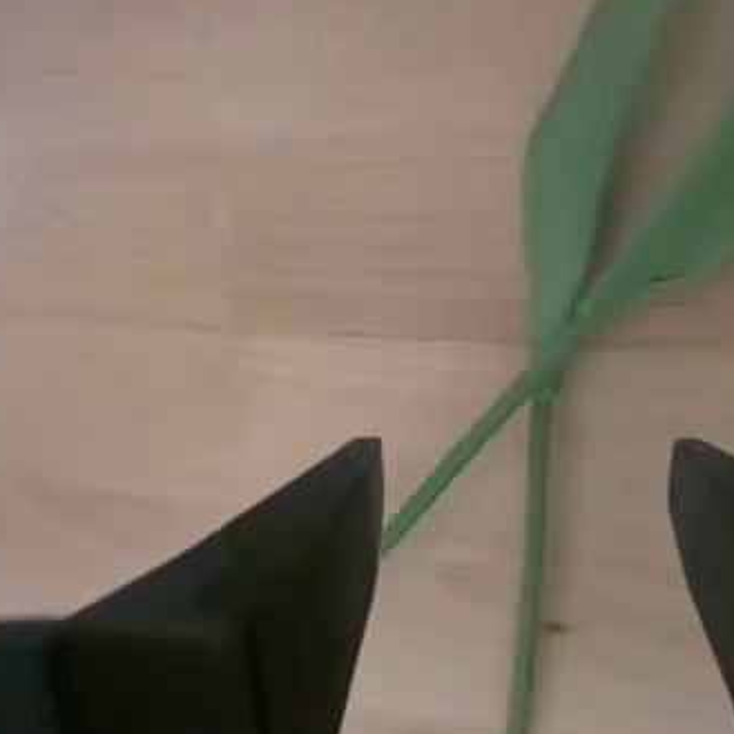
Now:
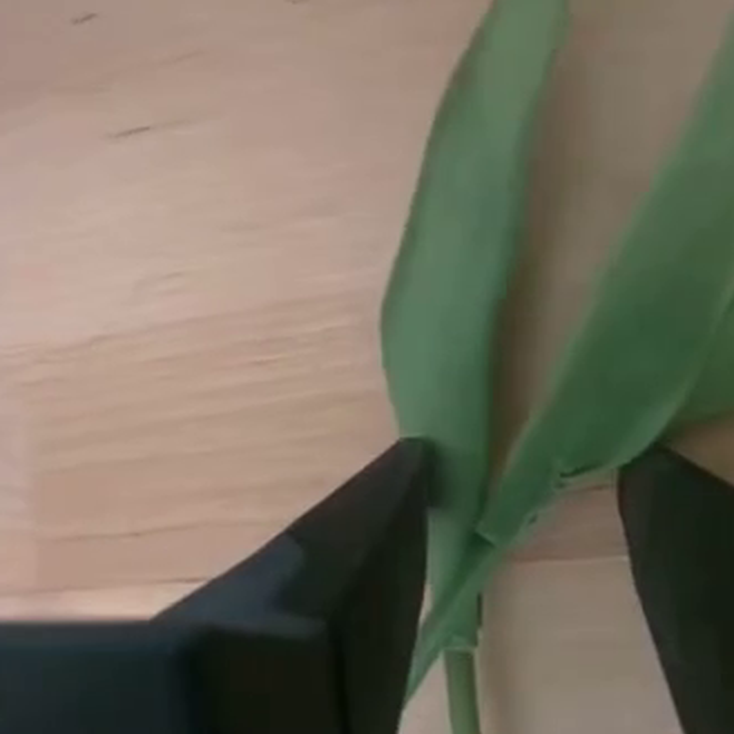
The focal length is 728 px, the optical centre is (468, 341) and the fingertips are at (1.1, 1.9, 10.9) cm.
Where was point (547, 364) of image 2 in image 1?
[646, 204]
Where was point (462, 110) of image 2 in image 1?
out of view
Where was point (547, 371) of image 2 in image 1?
[645, 209]
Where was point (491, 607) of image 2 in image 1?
[572, 379]
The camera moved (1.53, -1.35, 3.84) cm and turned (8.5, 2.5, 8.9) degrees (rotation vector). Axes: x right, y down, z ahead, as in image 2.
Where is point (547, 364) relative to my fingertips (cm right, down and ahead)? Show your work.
Same point in image 1: (646, 204)
Lens distortion: small
Without the rotation = (646, 204) rotated by (-8.5, -2.5, -8.9) degrees = (595, 291)
Parallax in y = 291 − 364 = -73 px
Pixels from centre = 291 − 341 = -50 px
Depth = (focal length × move down − pixels from centre × move ahead) ÷ parallax = (728 × (-1.35) − (-50) × 3.84) ÷ (-73) = (-982.8 − (-192)) ÷ (-73) = -790.8 ÷ (-73) = 10.8 cm
Right of the camera = (x − centre x) × depth ÷ focal length = (547 − 468) × 10.8 ÷ 728 = 1.2 cm
Down from the camera = (y − centre y) × depth ÷ focal length = (364 − 341) × 10.8 ÷ 728 = 0.3 cm
Offset = (right, down, depth) − fingertips = (1.2, 0.3, 10.8) − (1.1, 1.9, 10.9) = (0.1, -1.6, -0.1) cm
Between the fingers? maybe
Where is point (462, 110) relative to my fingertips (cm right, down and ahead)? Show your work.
Same point in image 1: out of view, so can't triangulate
Depth by eye ≈ 10.0 cm
Right of the camera = (x − centre x) × depth ÷ focal length = (462 − 468) × 10.0 ÷ 728 = -0.1 cm
Down from the camera = (y − centre y) × depth ÷ focal length = (110 − 341) × 10.0 ÷ 728 = -3.2 cm
Offset = (right, down, depth) − fingertips = (-0.1, -3.2, 10.0) − (1.1, 1.9, 10.9) = (-1.2, -5.1, -0.9) cm
Between the fingers? no
